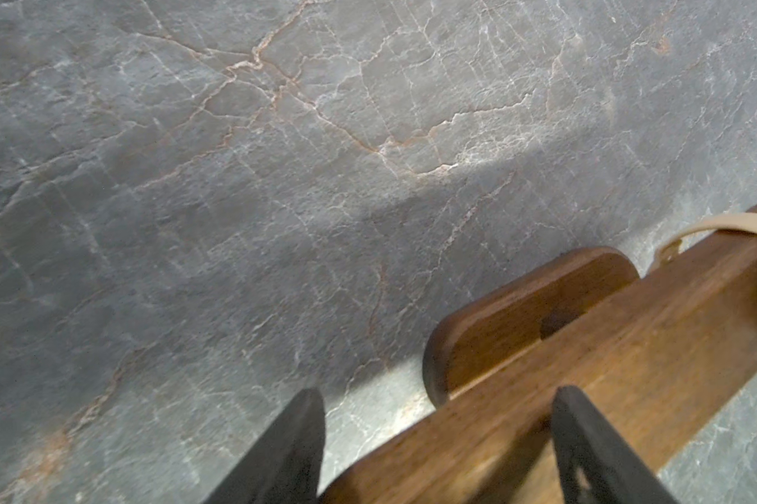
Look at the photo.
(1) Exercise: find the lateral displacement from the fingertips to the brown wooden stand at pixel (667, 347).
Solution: The left-right offset of the brown wooden stand at pixel (667, 347) with respect to the end effector is 7.2 centimeters right.
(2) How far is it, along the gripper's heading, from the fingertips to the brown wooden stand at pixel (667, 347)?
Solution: The approach-axis offset between the TCP and the brown wooden stand at pixel (667, 347) is 2.1 centimeters.
